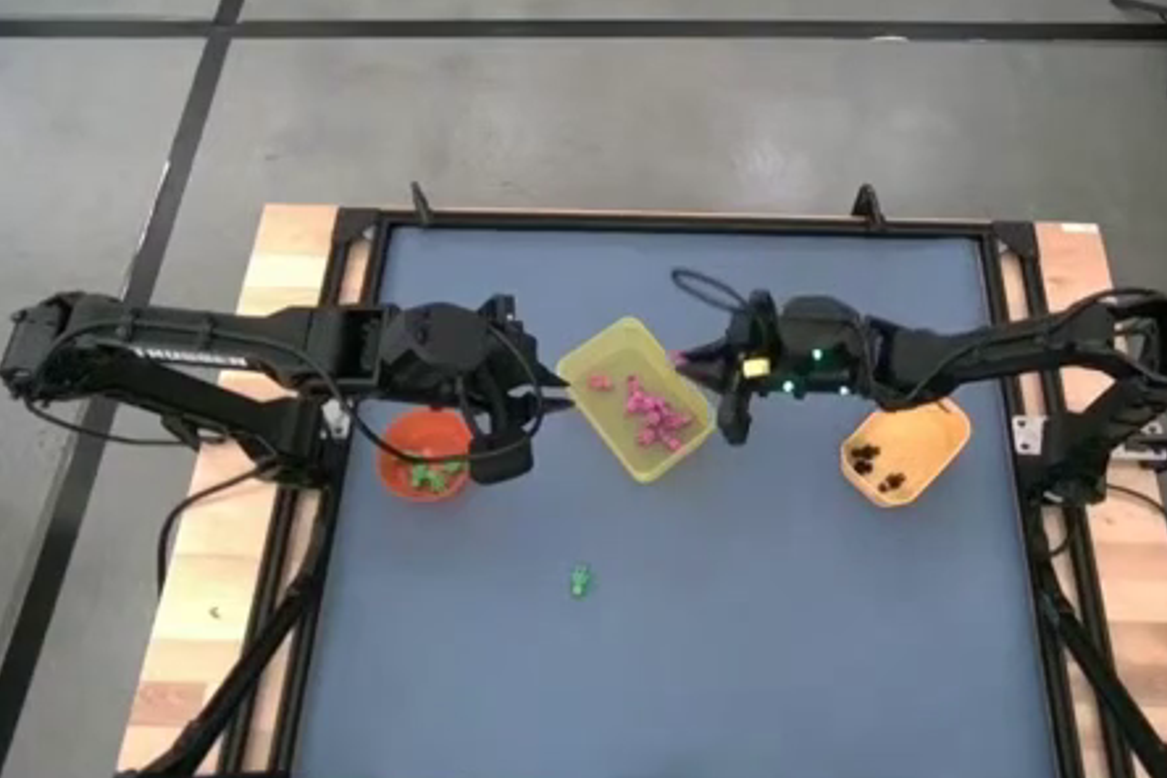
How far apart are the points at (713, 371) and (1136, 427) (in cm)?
42.1
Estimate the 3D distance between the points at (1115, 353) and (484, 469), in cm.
56.4
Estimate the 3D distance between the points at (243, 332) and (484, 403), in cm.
21.7
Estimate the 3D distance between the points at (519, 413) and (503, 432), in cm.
3.0
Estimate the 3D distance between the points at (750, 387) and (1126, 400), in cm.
36.1
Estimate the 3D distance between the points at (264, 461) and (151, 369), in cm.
16.5
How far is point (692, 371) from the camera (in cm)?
94.3
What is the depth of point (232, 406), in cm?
87.0
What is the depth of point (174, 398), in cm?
81.7
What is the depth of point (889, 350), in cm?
84.2
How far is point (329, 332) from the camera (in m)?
0.713
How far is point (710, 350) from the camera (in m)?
0.945
